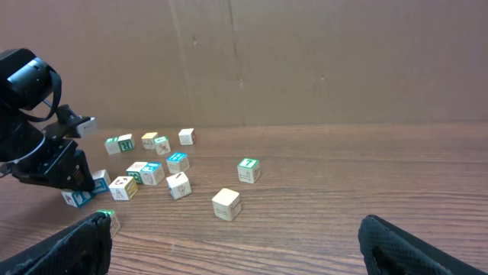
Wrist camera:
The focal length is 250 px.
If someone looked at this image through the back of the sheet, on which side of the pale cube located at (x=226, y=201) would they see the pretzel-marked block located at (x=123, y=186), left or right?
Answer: right
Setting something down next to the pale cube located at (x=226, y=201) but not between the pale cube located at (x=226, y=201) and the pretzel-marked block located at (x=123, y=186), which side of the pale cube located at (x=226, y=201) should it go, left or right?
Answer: right
